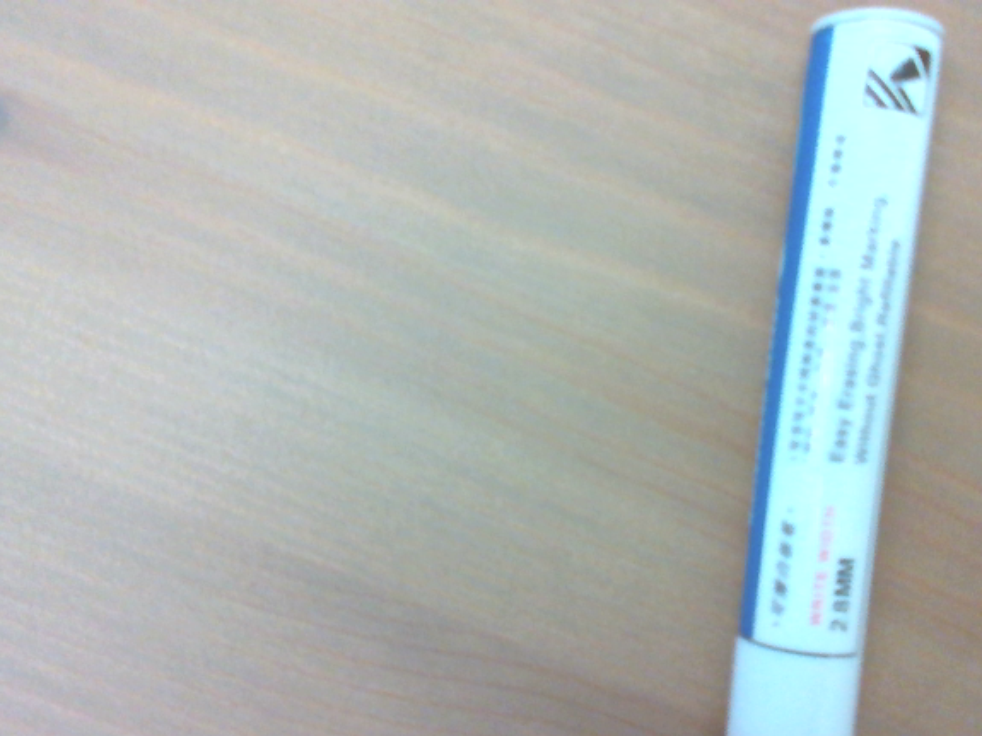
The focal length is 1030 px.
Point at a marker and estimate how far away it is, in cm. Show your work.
Position in the image: (871, 75)
Opposite edges: (764, 408), (888, 423)
Apparent size = √((888 − 764)² + (423 − 408)²) = 125 px
Real size ≈ 1.5 cm
Distance = focal length × real size / apparent size = 1030 × 1.5 / 125 = 12.4 cm
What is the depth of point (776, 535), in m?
0.127
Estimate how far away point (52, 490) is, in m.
0.141
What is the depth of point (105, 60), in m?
0.140
